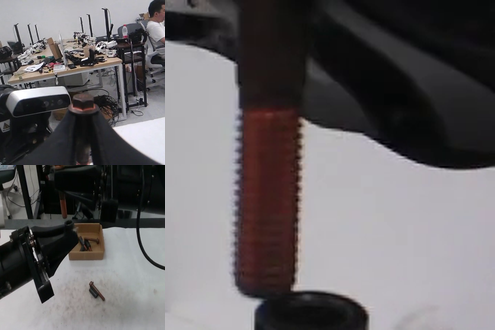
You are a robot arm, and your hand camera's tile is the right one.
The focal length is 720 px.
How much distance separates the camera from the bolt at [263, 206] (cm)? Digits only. 10.3
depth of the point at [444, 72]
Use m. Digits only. 0.124
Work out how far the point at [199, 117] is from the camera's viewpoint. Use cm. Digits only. 78.5
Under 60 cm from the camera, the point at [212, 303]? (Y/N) N
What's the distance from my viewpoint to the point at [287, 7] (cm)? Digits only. 9.9
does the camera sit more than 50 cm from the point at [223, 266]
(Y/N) Y
